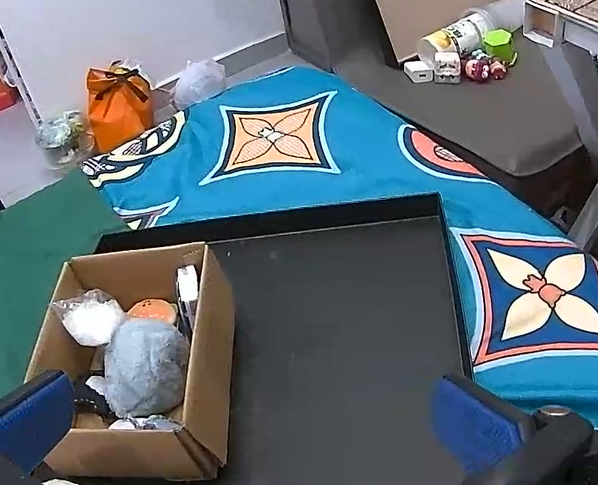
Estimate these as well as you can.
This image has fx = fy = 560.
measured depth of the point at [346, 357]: 517 mm.
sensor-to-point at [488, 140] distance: 755 mm.
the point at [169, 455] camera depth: 395 mm.
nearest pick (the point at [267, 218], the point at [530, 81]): The point at [267, 218].
